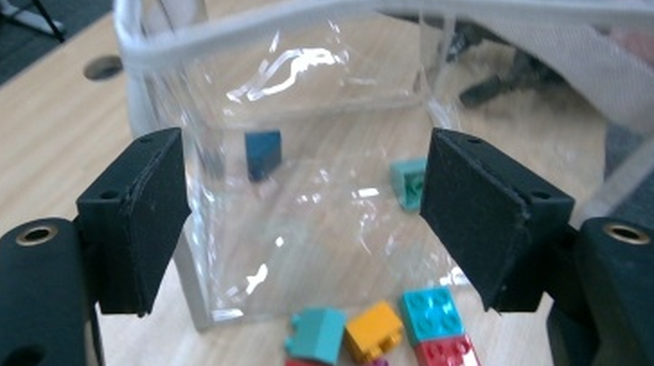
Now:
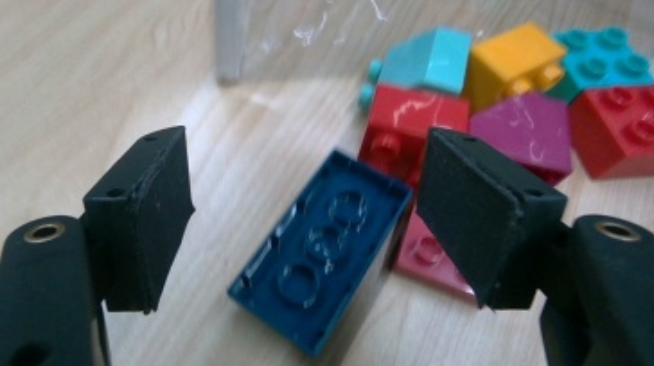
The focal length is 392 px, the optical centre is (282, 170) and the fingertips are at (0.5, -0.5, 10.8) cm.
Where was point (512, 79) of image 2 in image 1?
[368, 349]
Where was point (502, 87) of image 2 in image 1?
[361, 355]
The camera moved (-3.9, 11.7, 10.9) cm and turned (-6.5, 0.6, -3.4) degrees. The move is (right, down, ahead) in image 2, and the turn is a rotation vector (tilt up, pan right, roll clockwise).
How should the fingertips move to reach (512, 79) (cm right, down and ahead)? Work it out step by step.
Match in image 1: (368, 349)
Lens distortion: small
Without the rotation = (368, 349) rotated by (6.5, -0.6, 3.4) degrees = (351, 302)
Parallax in y = 302 - 79 = 223 px
Pixels from centre = 302 - 170 = 132 px
Depth = (focal length * move down - pixels from centre * move ahead) / parallax = (392 * 11.7 - 132 * 10.9) / 223 = (4586.4 - 1438.8) / 223 = 3147.6 / 223 = 14.1 cm
Right of the camera = (x - centre x) * depth / focal length = (512 - 282) * 14.1 / 392 = 8.3 cm
Down from the camera = (y - centre y) * depth / focal length = (79 - 170) * 14.1 / 392 = -3.3 cm
From the fingertips = (right, down, depth) - fingertips = (8.3, -3.3, 14.1) - (0.5, -0.5, 10.8) = (7.8, -2.8, 3.3) cm
Between the fingers? no
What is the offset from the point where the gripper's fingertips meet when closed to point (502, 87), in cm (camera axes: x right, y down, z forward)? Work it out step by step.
Match in image 1: (361, 355)
Lens distortion: small
Without the rotation = (361, 355) rotated by (6.5, -0.6, 3.4) degrees = (344, 307)
Parallax in y = 307 - 87 = 220 px
Pixels from centre = 307 - 170 = 137 px
Depth = (focal length * move down - pixels from centre * move ahead) / parallax = (392 * 11.7 - 137 * 10.9) / 220 = (4586.4 - 1493.3) / 220 = 3093.1 / 220 = 14.1 cm
Right of the camera = (x - centre x) * depth / focal length = (502 - 282) * 14.1 / 392 = 7.9 cm
Down from the camera = (y - centre y) * depth / focal length = (87 - 170) * 14.1 / 392 = -3.0 cm
From the fingertips = (right, down, depth) - fingertips = (7.9, -3.0, 14.1) - (0.5, -0.5, 10.8) = (7.4, -2.5, 3.3) cm
Between the fingers? no
